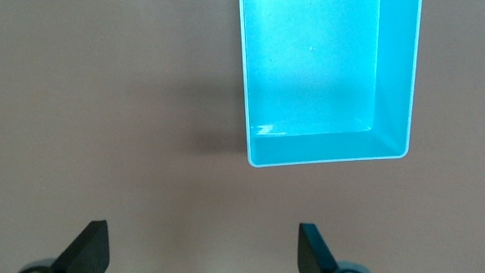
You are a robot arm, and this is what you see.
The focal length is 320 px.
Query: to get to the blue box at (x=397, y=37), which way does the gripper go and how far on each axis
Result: Right by 26.7 cm / up by 13.6 cm / forward by 33.1 cm.
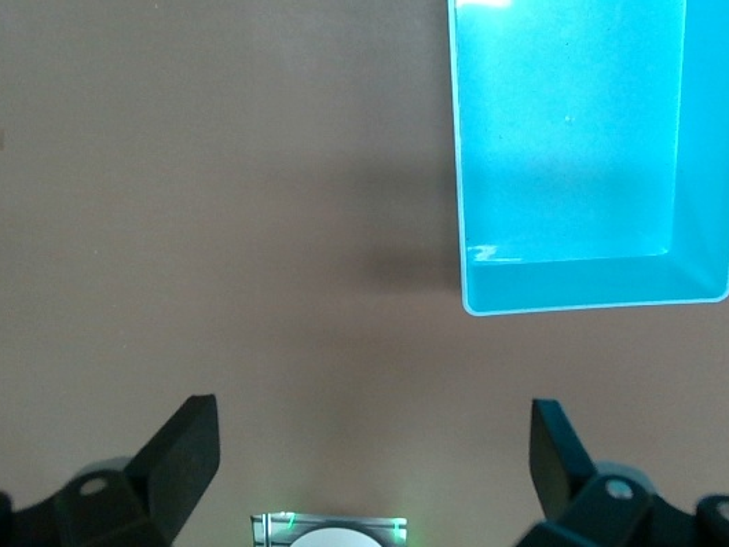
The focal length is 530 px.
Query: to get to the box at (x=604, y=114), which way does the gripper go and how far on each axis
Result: Right by 20.3 cm / up by 12.1 cm / forward by 37.8 cm.
